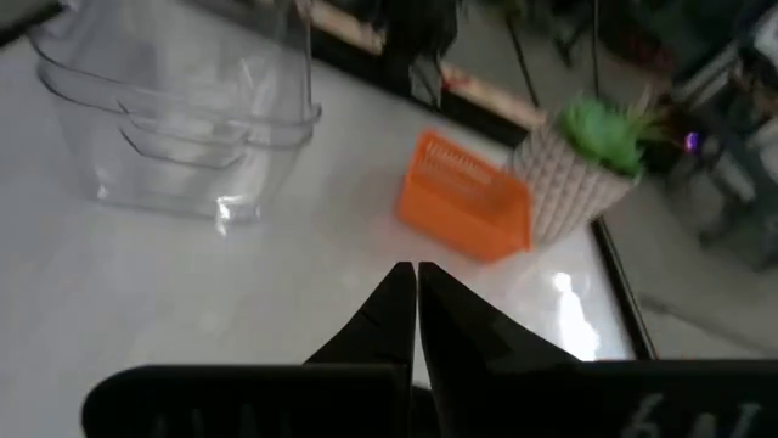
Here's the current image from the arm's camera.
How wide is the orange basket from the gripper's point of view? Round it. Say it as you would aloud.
sixteen centimetres
